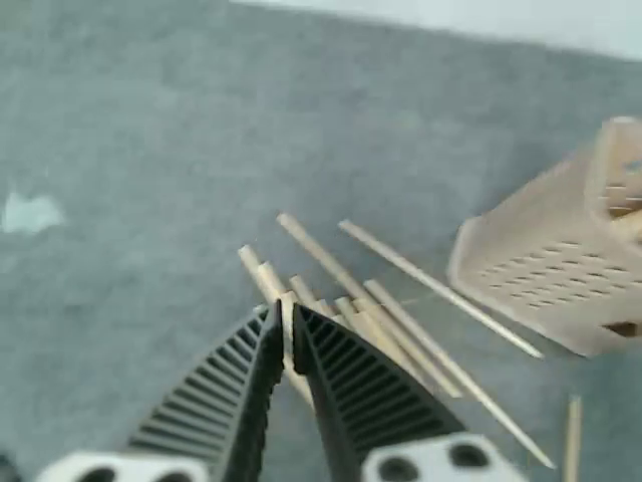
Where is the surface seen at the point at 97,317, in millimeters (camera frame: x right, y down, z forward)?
(-132, 49, 282)

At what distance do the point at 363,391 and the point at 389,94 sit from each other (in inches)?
11.28

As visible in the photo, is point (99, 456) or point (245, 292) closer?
point (99, 456)

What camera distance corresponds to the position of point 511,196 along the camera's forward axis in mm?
320

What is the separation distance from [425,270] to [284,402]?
0.134m

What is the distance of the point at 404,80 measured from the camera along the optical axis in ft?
1.129

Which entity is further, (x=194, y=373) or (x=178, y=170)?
(x=178, y=170)

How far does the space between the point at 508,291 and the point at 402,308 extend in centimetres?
7.5

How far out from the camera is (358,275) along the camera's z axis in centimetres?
31.8

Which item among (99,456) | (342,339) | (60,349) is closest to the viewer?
(99,456)

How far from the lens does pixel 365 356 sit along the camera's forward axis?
10.4 cm

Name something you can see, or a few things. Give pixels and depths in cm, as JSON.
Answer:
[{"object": "pale scrap", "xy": [30, 211], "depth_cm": 28.5}]

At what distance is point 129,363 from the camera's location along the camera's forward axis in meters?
0.281

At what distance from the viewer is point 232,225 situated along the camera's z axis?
307 millimetres

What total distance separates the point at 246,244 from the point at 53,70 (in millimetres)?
171

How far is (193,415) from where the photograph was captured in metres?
0.087

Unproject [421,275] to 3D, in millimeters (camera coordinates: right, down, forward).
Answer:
(79, 27, 327)

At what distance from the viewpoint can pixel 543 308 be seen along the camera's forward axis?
317 mm
